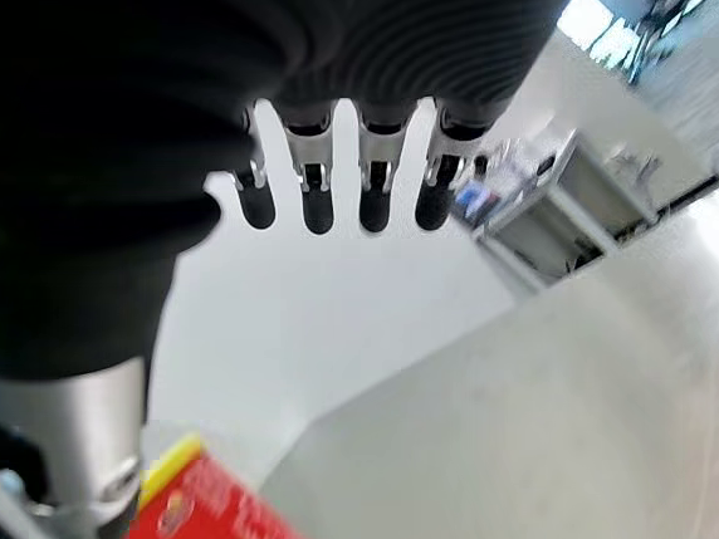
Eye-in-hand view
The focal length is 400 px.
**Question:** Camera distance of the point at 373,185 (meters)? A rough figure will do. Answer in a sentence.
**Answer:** In camera coordinates, the point at 373,185 has a depth of 0.18 meters.

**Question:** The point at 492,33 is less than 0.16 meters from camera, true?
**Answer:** Yes

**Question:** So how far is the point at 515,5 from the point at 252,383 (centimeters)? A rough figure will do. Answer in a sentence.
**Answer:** As the crow flies, the point at 515,5 to the point at 252,383 is 77 centimeters.

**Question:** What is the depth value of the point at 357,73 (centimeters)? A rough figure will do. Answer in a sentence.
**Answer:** Along the camera's viewing axis, the point at 357,73 is 8 centimeters out.

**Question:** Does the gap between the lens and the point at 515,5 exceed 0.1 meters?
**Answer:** No

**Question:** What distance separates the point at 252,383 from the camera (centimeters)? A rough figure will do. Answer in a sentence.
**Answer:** In camera coordinates, the point at 252,383 has a depth of 75 centimeters.

